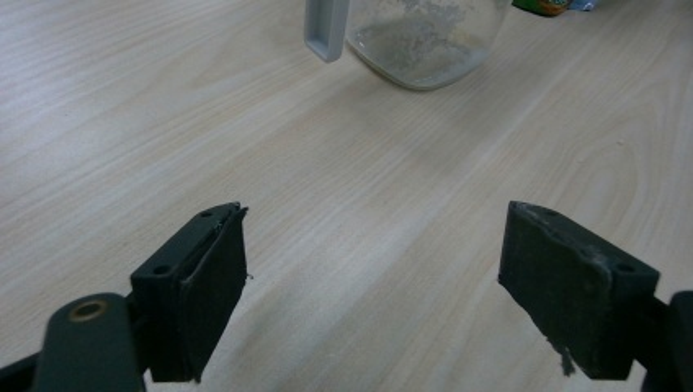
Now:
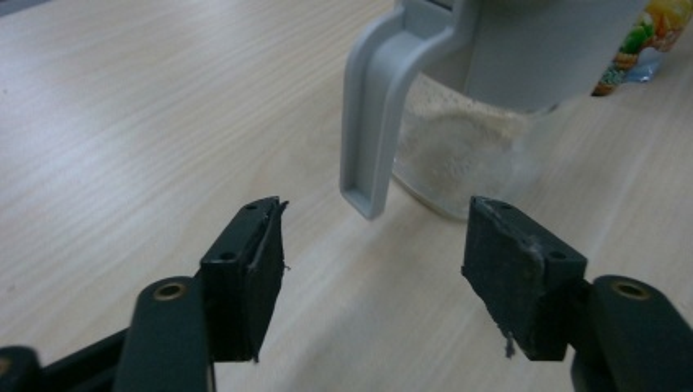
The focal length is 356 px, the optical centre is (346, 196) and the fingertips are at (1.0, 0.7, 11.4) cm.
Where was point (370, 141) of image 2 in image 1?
out of view
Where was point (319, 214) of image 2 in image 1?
[284, 74]
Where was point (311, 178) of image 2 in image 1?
[280, 48]
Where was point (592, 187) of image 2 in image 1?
[526, 78]
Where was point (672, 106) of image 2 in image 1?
[606, 31]
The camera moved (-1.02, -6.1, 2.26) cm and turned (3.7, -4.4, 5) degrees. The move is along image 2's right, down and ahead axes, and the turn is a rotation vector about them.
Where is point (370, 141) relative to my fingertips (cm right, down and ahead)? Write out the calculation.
Same point in image 1: out of view, so can't triangulate
Estimated depth ≈ 13.1 cm
Right of the camera = (x − centre x) × depth ÷ focal length = (370 − 346) × 13.1 ÷ 356 = 0.9 cm
Down from the camera = (y − centre y) × depth ÷ focal length = (141 − 196) × 13.1 ÷ 356 = -2.0 cm
From the fingertips = (right, down, depth) − fingertips = (0.9, -2.0, 13.1) − (1.0, 0.7, 11.4) = (-0.1, -2.7, 1.7) cm
If I closed now, would that point be between the fingertips? no
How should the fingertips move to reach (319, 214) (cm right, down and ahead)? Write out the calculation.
Same point in image 1: (284, 74)
Lens distortion: small
With the camera's turn undone = (284, 74) rotated by (-3.7, 4.4, -5) degrees = (304, 105)
Shift in y = 105 − 214 = -109 px
Pixels from centre = 105 − 196 = -91 px
Depth = (focal length × move down − pixels from centre × move ahead) ÷ shift = (356 × (-6.1) − (-91) × 2.26) ÷ (-109) = (-2171.6 − (-205.66)) ÷ (-109) = -1965.94 ÷ (-109) = 18.0 cm
Right of the camera = (x − centre x) × depth ÷ focal length = (319 − 346) × 18.0 ÷ 356 = -1.4 cm
Down from the camera = (y − centre y) × depth ÷ focal length = (214 − 196) × 18.0 ÷ 356 = 0.9 cm
From the fingertips = (right, down, depth) − fingertips = (-1.4, 0.9, 18.0) − (1.0, 0.7, 11.4) = (-2.4, 0.2, 6.6) cm
If I closed now, would that point be between the fingertips? no
